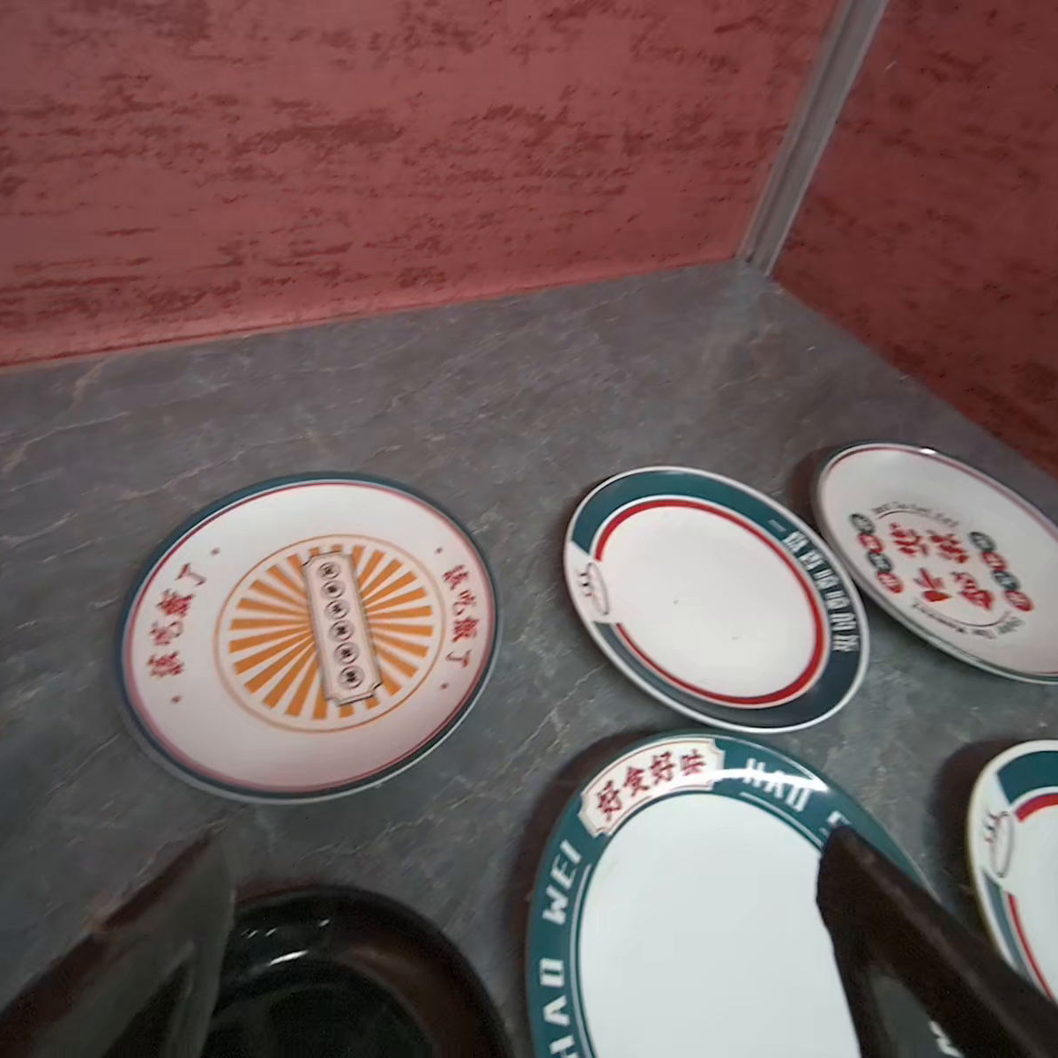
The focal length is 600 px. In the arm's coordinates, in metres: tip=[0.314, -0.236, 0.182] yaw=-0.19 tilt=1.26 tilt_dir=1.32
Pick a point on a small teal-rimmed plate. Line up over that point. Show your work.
Small teal-rimmed plate: at (717, 600)
Going straight down, the gripper lands at: (449, 1029)
Gap right in the picture ≈ 0.149 m
Gap up in the picture ≈ 0.195 m
Picture right, in the arm's axes = (cos(yaw), sin(yaw)) = (cos(-0.19), sin(-0.19)) = (0.982, -0.189)
Picture up, in the arm's axes = (-sin(yaw), cos(yaw)) = (0.189, 0.982)
Move = gap right * picture right + gap up * picture up = 0.149 * (0.982, -0.189) + 0.195 * (0.189, 0.982) = (0.183, 0.163) m
New position = tip + move = (0.314, -0.236) + (0.183, 0.163) = (0.497, -0.073) m
Distance to move = sqrt(0.183^2 + 0.163^2) = 0.245 m
Lined up before the move (within 0.02 m)? 0.245 >= 0.02, so no
